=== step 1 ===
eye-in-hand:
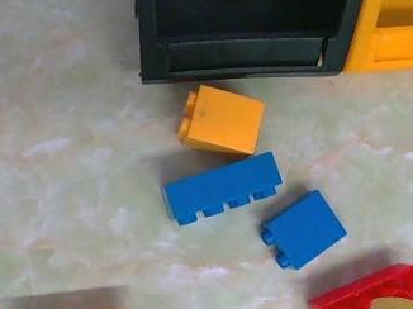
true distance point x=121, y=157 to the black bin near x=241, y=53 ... 9cm
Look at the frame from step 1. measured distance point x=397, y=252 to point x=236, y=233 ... 10cm
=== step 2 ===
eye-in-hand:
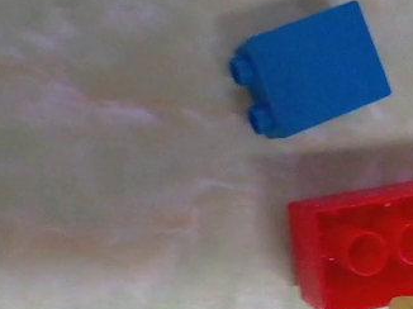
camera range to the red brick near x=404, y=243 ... 15cm
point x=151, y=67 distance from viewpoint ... 16cm
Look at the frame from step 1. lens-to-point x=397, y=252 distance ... 32cm
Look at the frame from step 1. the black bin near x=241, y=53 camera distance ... 28cm
